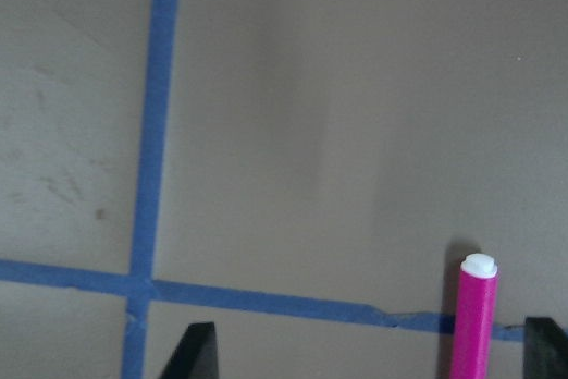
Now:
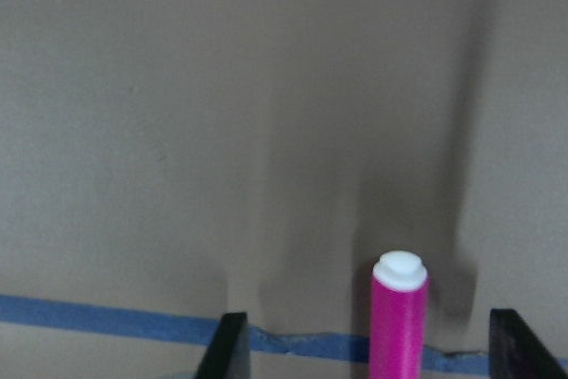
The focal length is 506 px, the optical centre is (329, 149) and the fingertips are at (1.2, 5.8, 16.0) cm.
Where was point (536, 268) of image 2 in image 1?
[566, 265]
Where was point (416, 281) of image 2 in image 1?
[492, 272]
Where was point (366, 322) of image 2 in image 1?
[453, 302]
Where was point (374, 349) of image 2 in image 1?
[458, 324]
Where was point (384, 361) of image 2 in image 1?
[466, 334]
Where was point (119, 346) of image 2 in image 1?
[280, 323]
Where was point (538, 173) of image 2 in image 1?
[567, 201]
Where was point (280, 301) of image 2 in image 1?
[394, 288]
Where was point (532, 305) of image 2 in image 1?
[563, 291]
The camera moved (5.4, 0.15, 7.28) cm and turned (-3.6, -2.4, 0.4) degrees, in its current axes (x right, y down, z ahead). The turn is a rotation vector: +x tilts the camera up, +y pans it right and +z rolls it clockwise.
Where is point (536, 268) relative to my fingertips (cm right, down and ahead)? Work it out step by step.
Match in image 1: (566, 265)
Lens distortion: small
Corrected for the turn = (566, 265) rotated by (3.6, 2.4, -0.4) degrees = (590, 232)
Parallax in x = 590 - 536 = 54 px
Pixels from centre = 590 - 329 = 261 px
Depth = (focal length · move right - pixels from centre · move ahead) / parallax = (506 · 5.4 - 261 · 7.28) / 54 = (2732.4 - 1900.08) / 54 = 832.32 / 54 = 15.4 cm
Right of the camera = (x - centre x) · depth / focal length = (536 - 329) · 15.4 / 506 = 6.3 cm
Down from the camera = (y - centre y) · depth / focal length = (268 - 149) · 15.4 / 506 = 3.6 cm
Offset = (right, down, depth) - fingertips = (6.3, 3.6, 15.4) - (1.2, 5.8, 16.0) = (5.1, -2.2, -0.6) cm
Between the fingers? no
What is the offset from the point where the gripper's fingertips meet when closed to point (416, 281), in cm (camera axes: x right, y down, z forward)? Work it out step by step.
Match in image 1: (492, 272)
Lens distortion: small
Corrected for the turn = (492, 272) rotated by (3.6, 2.4, -0.4) degrees = (514, 239)
Parallax in x = 514 - 416 = 98 px
Pixels from centre = 514 - 329 = 185 px
Depth = (focal length · move right - pixels from centre · move ahead) / parallax = (506 · 5.4 - 185 · 7.28) / 98 = (2732.4 - 1346.8) / 98 = 1385.6 / 98 = 14.1 cm
Right of the camera = (x - centre x) · depth / focal length = (416 - 329) · 14.1 / 506 = 2.4 cm
Down from the camera = (y - centre y) · depth / focal length = (281 - 149) · 14.1 / 506 = 3.7 cm
Offset = (right, down, depth) - fingertips = (2.4, 3.7, 14.1) - (1.2, 5.8, 16.0) = (1.2, -2.1, -1.9) cm
Between the fingers? no
